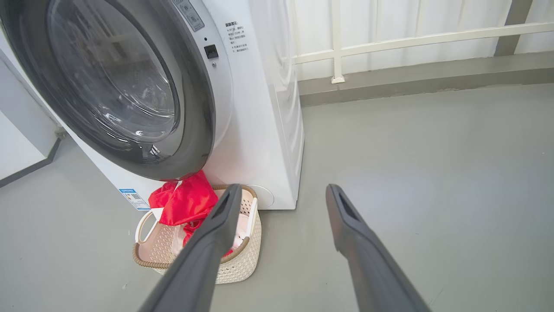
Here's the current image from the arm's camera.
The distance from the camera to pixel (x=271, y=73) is 45 centimetres.
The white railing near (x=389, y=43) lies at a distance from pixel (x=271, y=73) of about 107 centimetres.
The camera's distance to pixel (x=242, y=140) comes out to 51 centimetres.
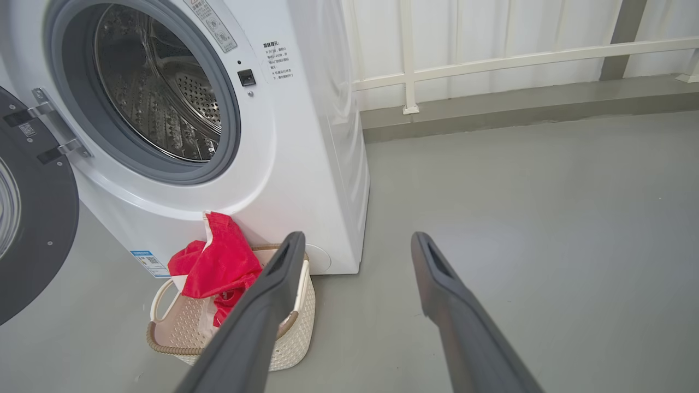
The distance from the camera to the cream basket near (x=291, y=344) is 48 centimetres.
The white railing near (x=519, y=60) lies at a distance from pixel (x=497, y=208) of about 81 centimetres.
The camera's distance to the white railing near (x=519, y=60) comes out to 115 centimetres.
